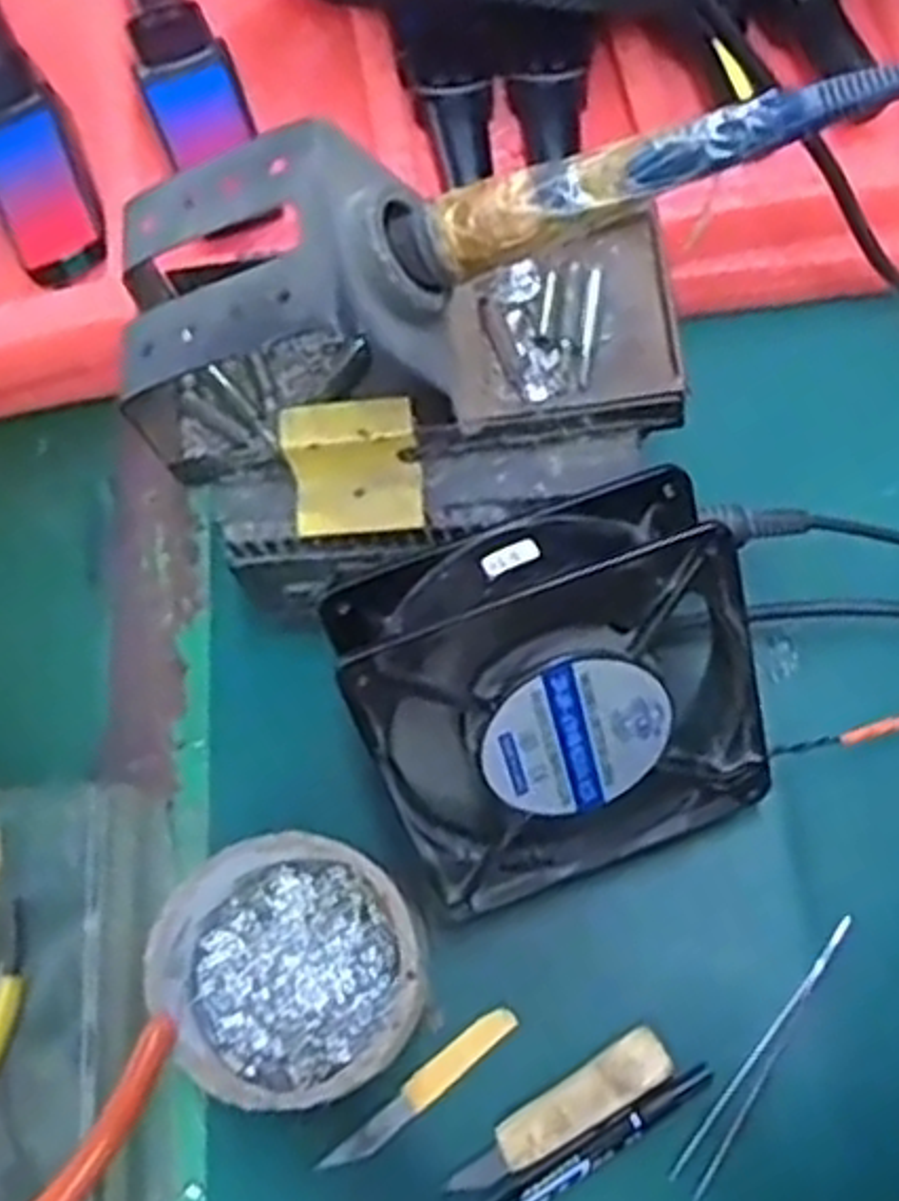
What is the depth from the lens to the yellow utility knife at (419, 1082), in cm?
39.8
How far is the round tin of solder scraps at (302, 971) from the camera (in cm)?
38.5
